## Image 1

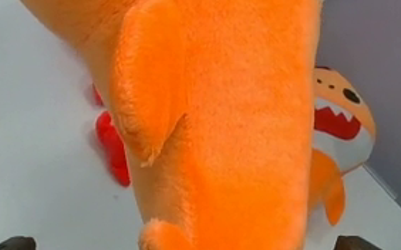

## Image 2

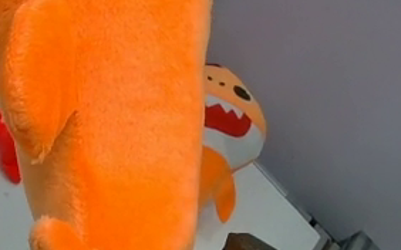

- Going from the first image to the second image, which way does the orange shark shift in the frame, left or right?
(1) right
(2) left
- 2
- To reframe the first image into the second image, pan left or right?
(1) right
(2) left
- 1
